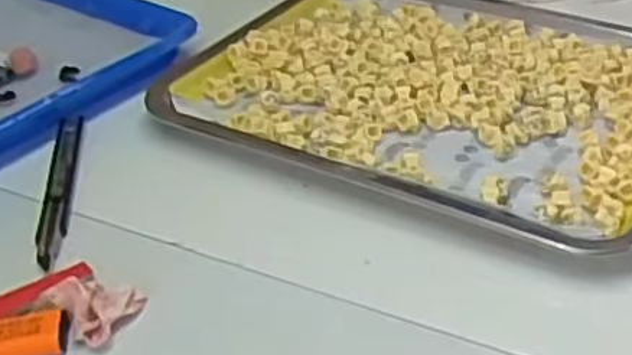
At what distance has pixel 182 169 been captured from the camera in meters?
0.565

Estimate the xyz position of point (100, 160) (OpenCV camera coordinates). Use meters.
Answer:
(-0.133, -0.011, 0.578)

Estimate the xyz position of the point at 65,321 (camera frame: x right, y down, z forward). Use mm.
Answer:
(-120, 69, 460)

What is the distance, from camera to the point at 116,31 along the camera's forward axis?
719 mm

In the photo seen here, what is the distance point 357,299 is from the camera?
0.463 m

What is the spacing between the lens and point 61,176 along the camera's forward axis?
1.842 ft

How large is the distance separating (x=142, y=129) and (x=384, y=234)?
0.192 m

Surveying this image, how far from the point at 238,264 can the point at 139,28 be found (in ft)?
0.987

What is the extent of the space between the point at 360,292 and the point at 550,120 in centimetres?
18.2

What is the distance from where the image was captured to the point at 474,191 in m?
0.508

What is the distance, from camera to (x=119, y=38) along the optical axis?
708mm

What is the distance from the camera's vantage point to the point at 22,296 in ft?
1.568

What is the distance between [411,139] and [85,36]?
29.6 centimetres

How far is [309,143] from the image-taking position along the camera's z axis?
0.564 meters

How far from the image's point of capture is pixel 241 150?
0.559 m

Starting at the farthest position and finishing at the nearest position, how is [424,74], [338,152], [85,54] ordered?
[85,54], [424,74], [338,152]

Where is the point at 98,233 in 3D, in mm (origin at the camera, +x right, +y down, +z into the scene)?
(-122, 31, 531)

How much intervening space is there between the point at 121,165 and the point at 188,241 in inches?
3.52

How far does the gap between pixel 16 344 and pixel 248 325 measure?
108 millimetres

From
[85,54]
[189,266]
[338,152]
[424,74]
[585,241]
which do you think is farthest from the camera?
[85,54]

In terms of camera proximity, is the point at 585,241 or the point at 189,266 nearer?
the point at 585,241

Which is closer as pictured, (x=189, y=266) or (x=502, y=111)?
(x=189, y=266)
